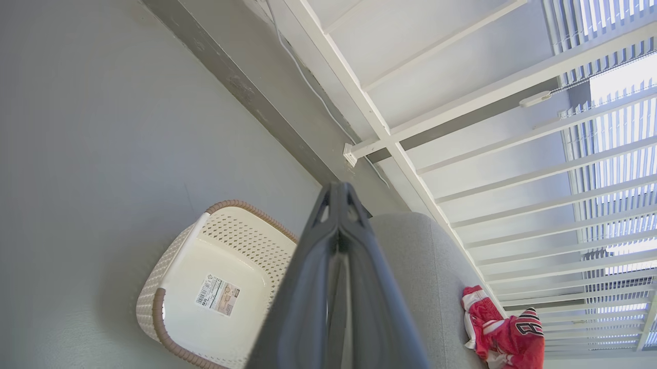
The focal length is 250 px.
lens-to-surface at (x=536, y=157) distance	99.1 cm
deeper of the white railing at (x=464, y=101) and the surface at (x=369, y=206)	the surface at (x=369, y=206)
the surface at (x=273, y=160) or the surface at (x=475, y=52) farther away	the surface at (x=475, y=52)
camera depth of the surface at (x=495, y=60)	81.5 cm
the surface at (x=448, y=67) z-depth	86.0 cm
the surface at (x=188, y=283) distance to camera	43.1 cm
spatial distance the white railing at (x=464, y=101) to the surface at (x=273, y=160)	57.1 cm
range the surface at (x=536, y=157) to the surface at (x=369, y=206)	72.0 cm
